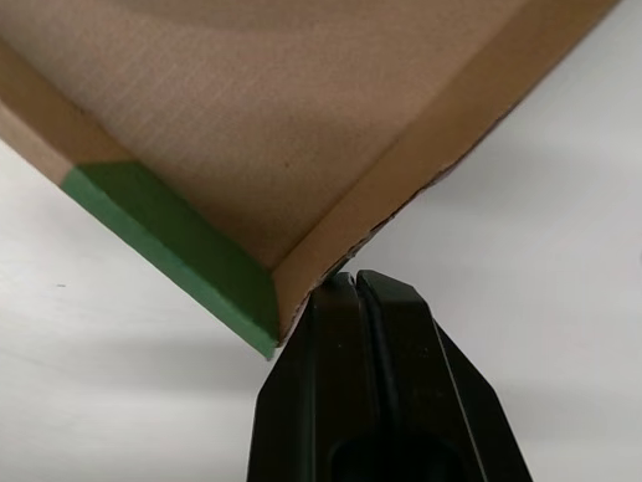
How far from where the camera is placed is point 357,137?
0.118 metres

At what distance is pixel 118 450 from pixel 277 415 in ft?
0.283

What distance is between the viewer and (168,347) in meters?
0.124

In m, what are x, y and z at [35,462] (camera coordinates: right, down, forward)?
(-0.073, 0.057, 0.124)

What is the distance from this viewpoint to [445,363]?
67mm

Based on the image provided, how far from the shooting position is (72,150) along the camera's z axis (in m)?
0.084

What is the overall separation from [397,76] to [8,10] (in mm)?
82

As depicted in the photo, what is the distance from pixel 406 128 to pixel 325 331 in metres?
0.066

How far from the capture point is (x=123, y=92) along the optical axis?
10.5cm

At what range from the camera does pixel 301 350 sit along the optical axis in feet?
0.231

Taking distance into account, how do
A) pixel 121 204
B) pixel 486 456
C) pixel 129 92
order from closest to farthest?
pixel 486 456
pixel 121 204
pixel 129 92

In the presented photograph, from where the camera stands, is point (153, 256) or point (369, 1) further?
point (369, 1)

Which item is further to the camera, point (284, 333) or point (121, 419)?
point (121, 419)

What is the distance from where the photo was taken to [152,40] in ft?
0.342

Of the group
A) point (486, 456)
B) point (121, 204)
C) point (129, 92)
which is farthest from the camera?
point (129, 92)

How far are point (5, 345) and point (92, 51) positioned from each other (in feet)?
0.239

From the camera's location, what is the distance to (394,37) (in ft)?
0.377

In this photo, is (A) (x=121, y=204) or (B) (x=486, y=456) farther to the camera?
(A) (x=121, y=204)

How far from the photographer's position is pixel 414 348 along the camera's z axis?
0.068 meters

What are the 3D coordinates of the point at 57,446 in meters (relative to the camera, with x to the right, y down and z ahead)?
(-0.068, 0.053, 0.124)

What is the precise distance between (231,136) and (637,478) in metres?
0.172

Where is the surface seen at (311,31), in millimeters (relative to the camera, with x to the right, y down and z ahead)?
(-2, -48, 111)
